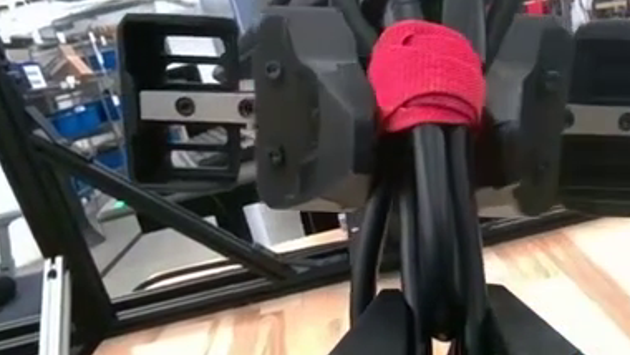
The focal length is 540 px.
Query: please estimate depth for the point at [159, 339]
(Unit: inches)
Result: About 23.0 inches.
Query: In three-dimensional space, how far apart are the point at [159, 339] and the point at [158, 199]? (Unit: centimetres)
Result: About 15.0 centimetres.
